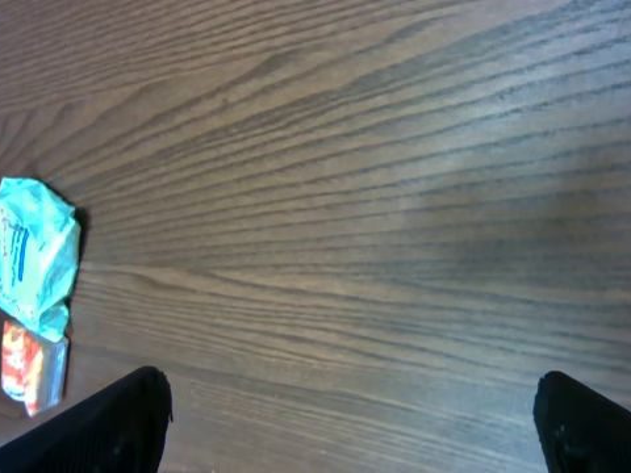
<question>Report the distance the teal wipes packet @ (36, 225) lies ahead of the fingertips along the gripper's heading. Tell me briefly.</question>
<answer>Estimated 8 inches.</answer>
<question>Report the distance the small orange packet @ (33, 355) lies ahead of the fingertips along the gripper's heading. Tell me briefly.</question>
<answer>Estimated 8 inches.</answer>
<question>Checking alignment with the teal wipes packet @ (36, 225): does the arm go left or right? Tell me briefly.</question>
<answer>For the teal wipes packet @ (36, 225), it's left.</answer>
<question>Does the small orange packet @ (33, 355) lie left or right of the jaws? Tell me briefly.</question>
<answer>Left, no doubt.</answer>
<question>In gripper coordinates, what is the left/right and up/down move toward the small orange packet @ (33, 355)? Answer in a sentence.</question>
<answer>It's 10 inches to the left and 6 inches down in the gripper's frame.</answer>
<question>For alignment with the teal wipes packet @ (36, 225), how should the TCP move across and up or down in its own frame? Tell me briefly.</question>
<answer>Shift 9 inches to the left and 2 inches down.</answer>
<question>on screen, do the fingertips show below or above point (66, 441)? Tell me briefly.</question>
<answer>The fingertips appear above point (66, 441) in the image.</answer>
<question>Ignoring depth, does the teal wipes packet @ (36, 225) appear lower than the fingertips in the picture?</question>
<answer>No.</answer>
